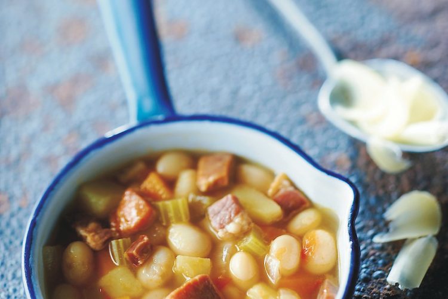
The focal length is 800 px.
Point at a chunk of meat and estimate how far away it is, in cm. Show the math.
Pixel: (229, 217)
Opposite edges: (215, 201), (242, 234)
Apparent span = sqrt((242 - 215)**2 + (234 - 201)**2) = 43 px
Real span ~ 1.6 cm
Distance from the camera = focal length * real span / apparent span = 800 * 1.6 / 43 = 29.8 cm
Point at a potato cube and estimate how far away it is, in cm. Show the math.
Pixel: (257, 205)
Opposite edges: (233, 187), (279, 219)
Apparent span = sqrt((279 - 233)**2 + (219 - 187)**2) = 56 px
Real span ~ 2.2 cm
Distance from the camera = focal length * real span / apparent span = 800 * 2.2 / 56 = 31.4 cm
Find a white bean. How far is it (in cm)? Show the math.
Pixel: (189, 240)
Opposite edges: (168, 231), (210, 249)
Apparent span = sqrt((210 - 168)**2 + (249 - 231)**2) = 46 px
Real span ~ 1.7 cm
Distance from the camera = focal length * real span / apparent span = 800 * 1.7 / 46 = 29.6 cm
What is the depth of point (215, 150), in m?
0.332
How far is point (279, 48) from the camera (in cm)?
42.2
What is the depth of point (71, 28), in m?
0.444
